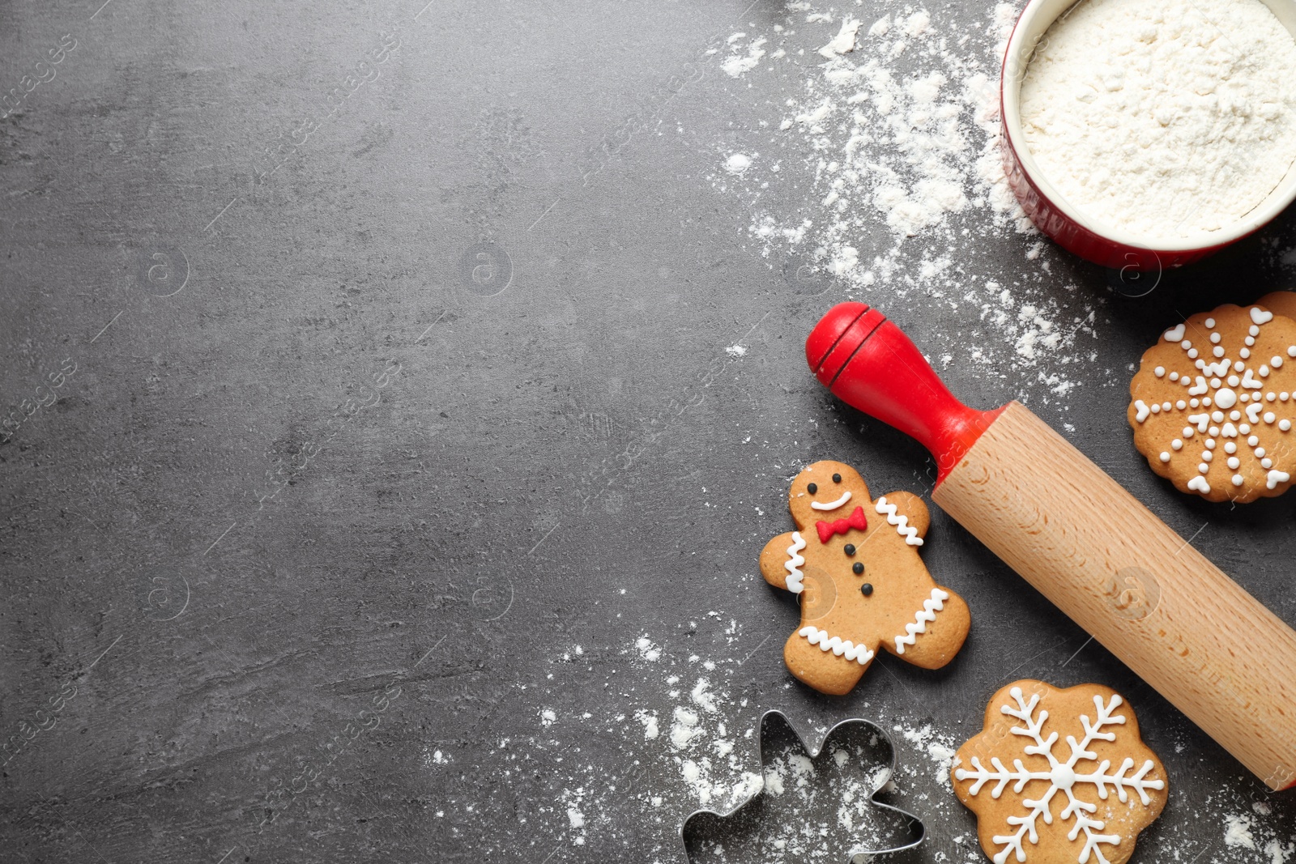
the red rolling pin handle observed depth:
40.3 cm
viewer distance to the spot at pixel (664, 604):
44.3 cm
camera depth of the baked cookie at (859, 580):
42.6 cm
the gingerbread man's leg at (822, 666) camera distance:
41.9 cm
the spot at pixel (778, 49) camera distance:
46.4 cm
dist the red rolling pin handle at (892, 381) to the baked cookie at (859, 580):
8.8 cm
